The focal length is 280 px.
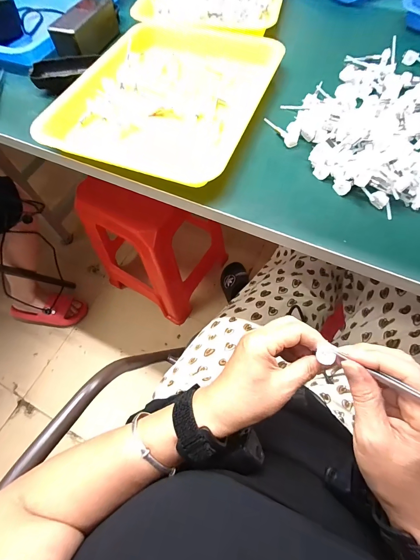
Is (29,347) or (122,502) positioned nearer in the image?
(122,502)

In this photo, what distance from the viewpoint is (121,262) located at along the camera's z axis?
111.8 cm

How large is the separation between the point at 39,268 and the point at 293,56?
3.054 feet

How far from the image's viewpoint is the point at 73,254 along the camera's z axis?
124.1cm

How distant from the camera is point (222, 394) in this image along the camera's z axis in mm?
249

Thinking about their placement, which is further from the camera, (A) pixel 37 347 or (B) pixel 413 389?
(A) pixel 37 347

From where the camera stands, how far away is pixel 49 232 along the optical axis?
1.147 m

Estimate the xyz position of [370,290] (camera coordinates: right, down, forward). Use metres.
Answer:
(0.276, 0.018, 0.478)

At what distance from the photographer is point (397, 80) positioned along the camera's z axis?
15.82 inches

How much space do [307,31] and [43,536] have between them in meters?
0.736

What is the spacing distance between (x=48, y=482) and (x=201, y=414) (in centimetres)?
15.8

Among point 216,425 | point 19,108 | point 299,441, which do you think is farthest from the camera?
point 19,108

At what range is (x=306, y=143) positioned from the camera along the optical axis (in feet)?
1.211

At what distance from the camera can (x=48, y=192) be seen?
109.7 centimetres

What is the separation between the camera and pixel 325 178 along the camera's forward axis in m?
0.338

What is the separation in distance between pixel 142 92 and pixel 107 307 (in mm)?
809

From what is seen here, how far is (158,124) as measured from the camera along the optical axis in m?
0.399

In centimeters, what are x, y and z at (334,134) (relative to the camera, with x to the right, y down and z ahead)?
(15.2, -17.8, 33.8)

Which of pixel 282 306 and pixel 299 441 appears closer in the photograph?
pixel 299 441

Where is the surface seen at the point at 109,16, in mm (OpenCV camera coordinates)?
(-177, -463, 487)

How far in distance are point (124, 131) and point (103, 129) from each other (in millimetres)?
30

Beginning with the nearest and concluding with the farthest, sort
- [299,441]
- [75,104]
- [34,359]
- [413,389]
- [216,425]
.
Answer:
1. [413,389]
2. [216,425]
3. [299,441]
4. [75,104]
5. [34,359]

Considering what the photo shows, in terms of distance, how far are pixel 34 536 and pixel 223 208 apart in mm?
343
